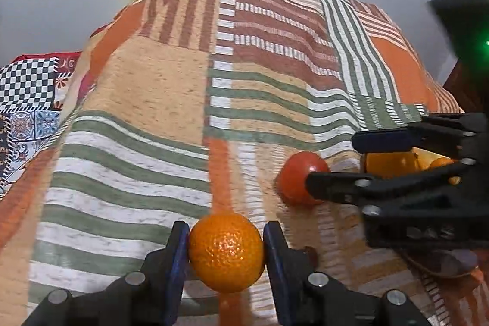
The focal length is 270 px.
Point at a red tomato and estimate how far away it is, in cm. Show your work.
Pixel: (300, 164)
Opposite edges: (293, 205), (310, 151)
Apparent span = sqrt((310 - 293)^2 + (205 - 151)^2) = 57 px
Physical span ≈ 4.7 cm
Distance = focal length * physical span / apparent span = 270 * 4.7 / 57 = 22.3 cm
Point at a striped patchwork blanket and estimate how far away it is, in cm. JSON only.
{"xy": [190, 98], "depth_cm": 25.4}
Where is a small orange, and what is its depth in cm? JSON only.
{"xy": [226, 246], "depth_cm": 10.4}
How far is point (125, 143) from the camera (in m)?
0.191
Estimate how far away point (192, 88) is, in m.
0.261
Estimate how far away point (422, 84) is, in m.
0.376
